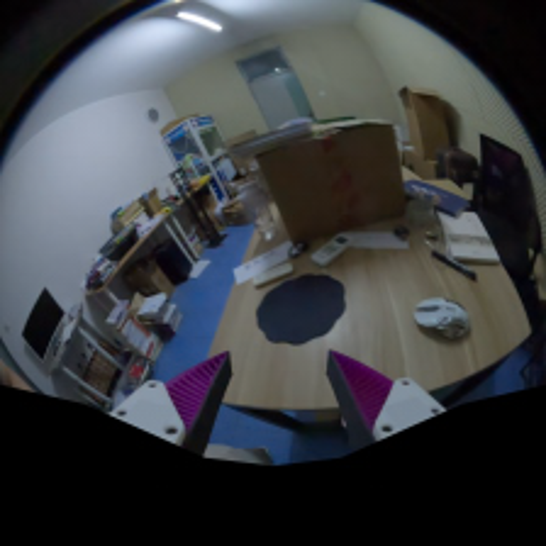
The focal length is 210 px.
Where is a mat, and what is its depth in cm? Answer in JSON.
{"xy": [303, 308], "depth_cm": 48.4}
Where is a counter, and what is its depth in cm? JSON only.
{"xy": [366, 305], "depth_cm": 42.1}
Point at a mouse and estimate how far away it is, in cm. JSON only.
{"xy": [442, 315], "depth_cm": 28.6}
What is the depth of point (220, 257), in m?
2.38
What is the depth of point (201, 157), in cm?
288.4
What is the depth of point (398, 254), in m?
0.49
